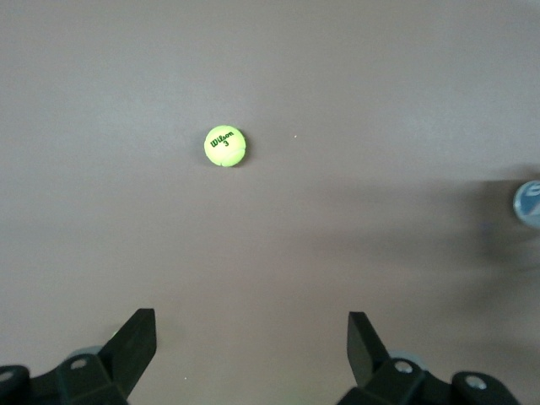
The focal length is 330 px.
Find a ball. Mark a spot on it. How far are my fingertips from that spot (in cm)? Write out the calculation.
Where the fingertips would meet: pixel (252, 329), depth ≈ 16.4 cm
Ball: pixel (225, 141), depth ≈ 53.1 cm
Forward = object depth - fingertip depth = 53.1 - 16.4 = 36.7 cm
Right of the fingertips ≈ -6.6 cm
Down from the fingertips ≈ -16.7 cm
Total distance = √(forward² + right² + down²) = √(36.7² + (-6.6)² + (-16.7)²) = 40.9 cm
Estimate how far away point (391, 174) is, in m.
0.59
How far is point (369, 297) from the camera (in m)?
0.64
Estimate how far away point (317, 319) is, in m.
0.65
